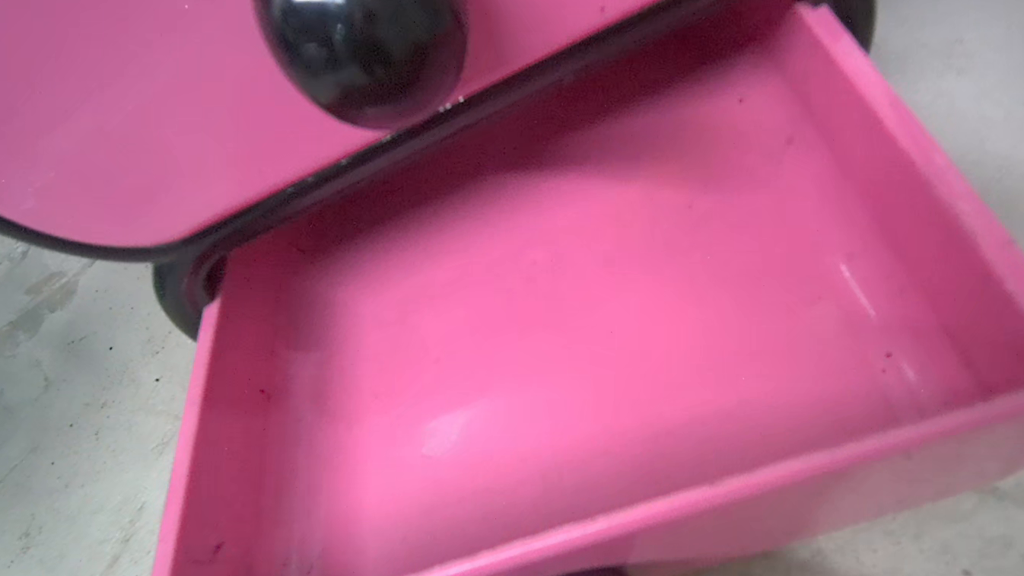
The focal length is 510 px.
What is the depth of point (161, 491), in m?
0.18
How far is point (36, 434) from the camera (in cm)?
22.2
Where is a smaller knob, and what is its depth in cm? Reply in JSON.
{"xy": [360, 11], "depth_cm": 7.2}
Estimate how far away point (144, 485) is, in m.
0.19
